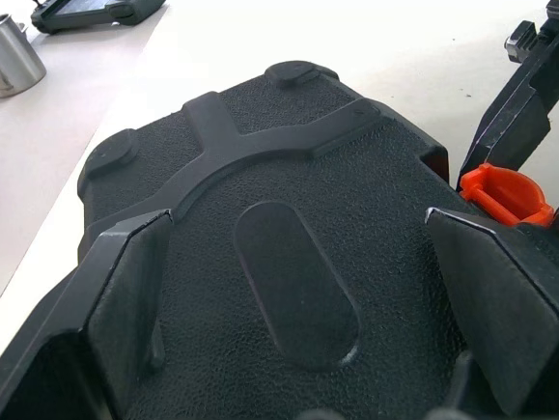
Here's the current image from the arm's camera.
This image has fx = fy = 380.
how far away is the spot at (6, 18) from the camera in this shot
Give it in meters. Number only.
0.396
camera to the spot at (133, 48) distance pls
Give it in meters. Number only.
0.422
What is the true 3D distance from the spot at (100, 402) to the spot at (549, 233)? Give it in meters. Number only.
0.105
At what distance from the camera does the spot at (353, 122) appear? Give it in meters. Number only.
0.139
